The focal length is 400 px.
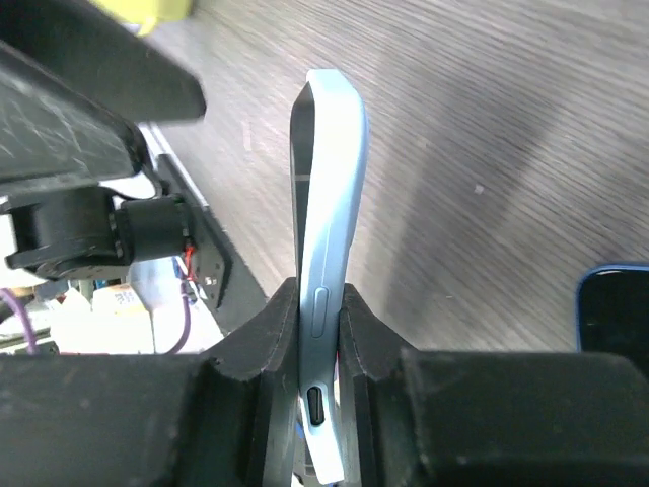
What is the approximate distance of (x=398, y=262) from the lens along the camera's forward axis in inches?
7.73

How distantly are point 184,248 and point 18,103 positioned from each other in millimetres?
340

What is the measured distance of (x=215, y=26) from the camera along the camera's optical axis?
0.32 meters

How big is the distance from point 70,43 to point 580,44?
0.527ft

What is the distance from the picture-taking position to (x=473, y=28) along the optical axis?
0.482 ft

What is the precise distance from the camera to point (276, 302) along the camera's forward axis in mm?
115

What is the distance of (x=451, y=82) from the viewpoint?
0.517ft

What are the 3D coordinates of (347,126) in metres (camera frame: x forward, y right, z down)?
(0.088, 0.005, -0.026)

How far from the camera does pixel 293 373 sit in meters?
0.10

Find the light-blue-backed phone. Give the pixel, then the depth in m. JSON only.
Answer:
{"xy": [331, 174], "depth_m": 0.090}

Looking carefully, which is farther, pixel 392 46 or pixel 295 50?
pixel 295 50

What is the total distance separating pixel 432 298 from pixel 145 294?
24.01 inches

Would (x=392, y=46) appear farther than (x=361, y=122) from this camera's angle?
Yes

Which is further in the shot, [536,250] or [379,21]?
[379,21]

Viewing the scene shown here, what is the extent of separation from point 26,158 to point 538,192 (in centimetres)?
14.9

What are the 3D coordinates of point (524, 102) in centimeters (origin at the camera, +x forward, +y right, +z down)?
(13.7, 6.9, -4.9)

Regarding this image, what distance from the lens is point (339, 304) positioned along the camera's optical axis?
0.11 meters

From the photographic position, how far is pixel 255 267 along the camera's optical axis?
327 millimetres
